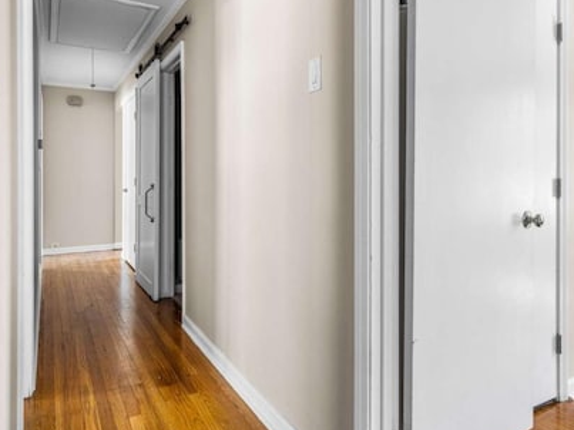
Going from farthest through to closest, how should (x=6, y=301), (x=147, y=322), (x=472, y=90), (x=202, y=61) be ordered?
(x=147, y=322) > (x=202, y=61) > (x=472, y=90) > (x=6, y=301)

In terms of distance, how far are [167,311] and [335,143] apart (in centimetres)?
271

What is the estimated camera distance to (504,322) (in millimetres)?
1747

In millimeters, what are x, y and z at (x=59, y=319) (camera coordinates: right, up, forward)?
(-1782, -808, 3540)

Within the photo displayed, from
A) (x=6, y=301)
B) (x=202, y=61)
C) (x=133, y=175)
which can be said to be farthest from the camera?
(x=133, y=175)

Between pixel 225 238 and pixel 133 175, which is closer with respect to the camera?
pixel 225 238

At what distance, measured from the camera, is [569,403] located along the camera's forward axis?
2.19 meters

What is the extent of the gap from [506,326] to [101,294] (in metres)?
3.75

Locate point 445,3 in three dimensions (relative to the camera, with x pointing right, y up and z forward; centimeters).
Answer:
(54, 73, 142)

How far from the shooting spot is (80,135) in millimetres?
6630

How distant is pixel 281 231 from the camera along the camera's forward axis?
1927mm

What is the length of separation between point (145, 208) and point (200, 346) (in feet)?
6.19

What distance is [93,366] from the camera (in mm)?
2708

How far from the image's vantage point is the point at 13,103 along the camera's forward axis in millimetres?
1325

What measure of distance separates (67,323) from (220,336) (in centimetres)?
153

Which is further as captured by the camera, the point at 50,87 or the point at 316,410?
the point at 50,87

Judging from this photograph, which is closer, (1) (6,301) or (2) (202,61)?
(1) (6,301)

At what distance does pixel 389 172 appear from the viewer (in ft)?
4.61

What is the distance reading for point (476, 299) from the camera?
1.63 meters

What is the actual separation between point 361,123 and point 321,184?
1.11 feet

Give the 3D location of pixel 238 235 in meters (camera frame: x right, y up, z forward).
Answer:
(-0.26, -0.10, 2.34)

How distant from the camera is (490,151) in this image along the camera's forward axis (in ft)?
5.31

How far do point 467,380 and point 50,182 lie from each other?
6459mm
